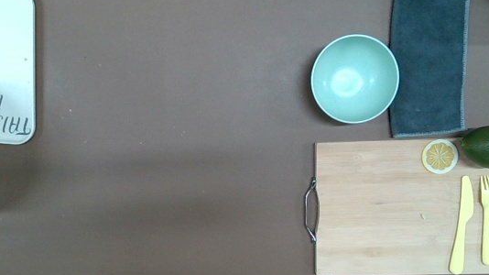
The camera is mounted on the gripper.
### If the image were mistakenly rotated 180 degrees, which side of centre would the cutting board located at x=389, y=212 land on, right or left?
Left

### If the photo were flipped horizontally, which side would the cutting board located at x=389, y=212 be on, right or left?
Left

